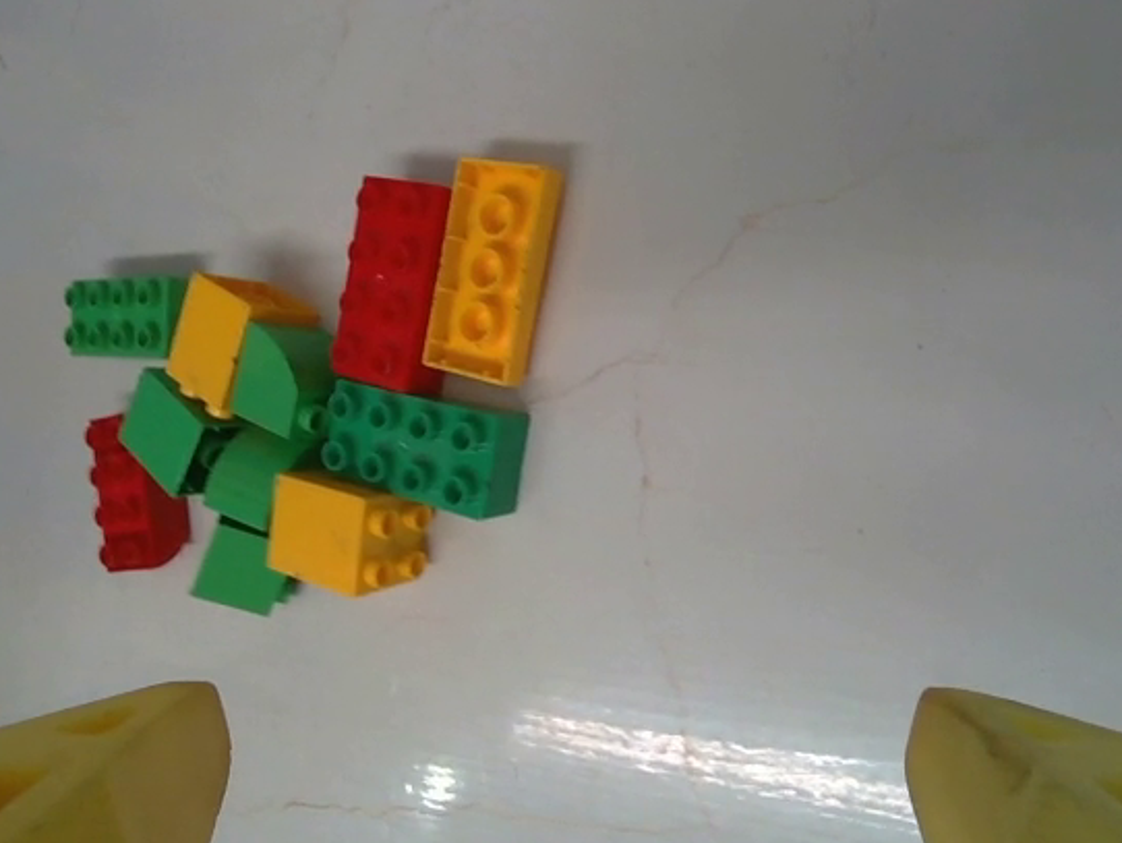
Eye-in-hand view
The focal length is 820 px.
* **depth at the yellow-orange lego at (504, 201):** 9 inches
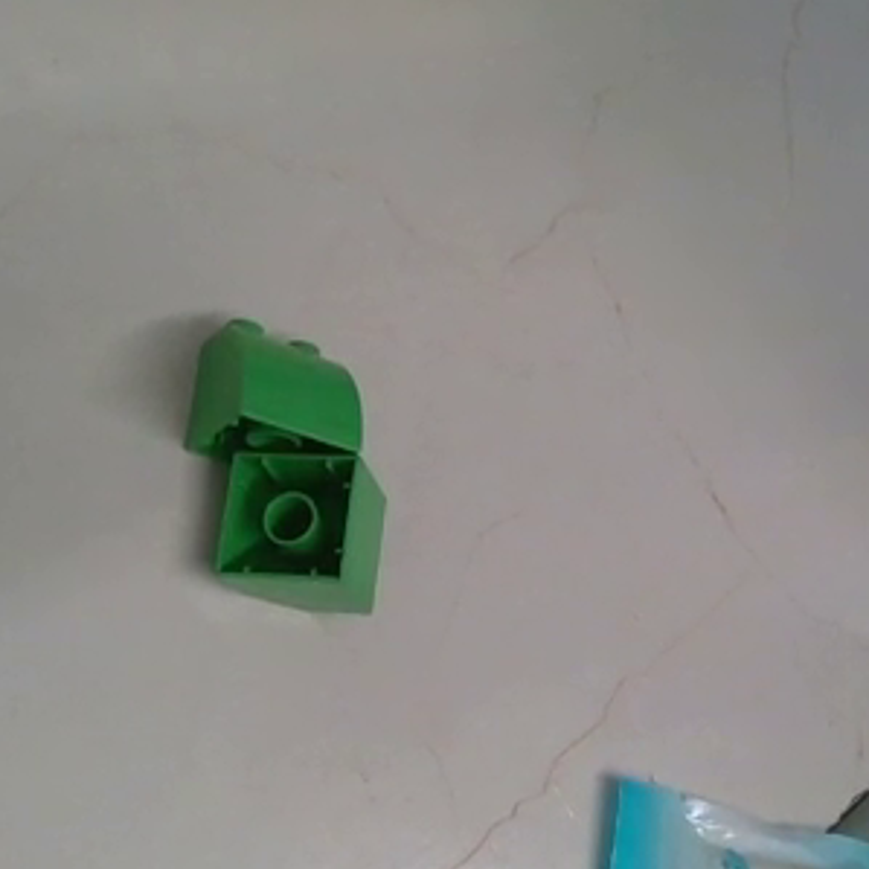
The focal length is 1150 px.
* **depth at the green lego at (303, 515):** 11 inches
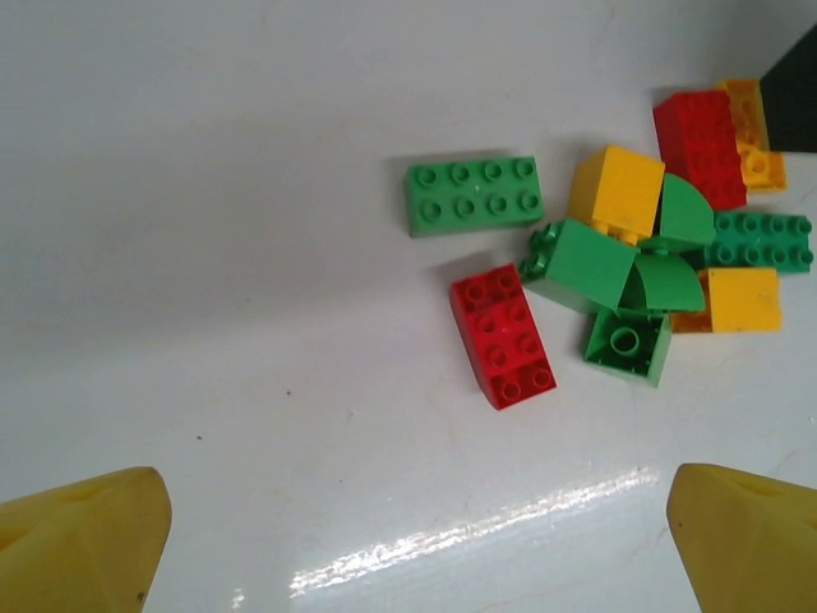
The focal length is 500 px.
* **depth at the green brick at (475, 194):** 9 inches
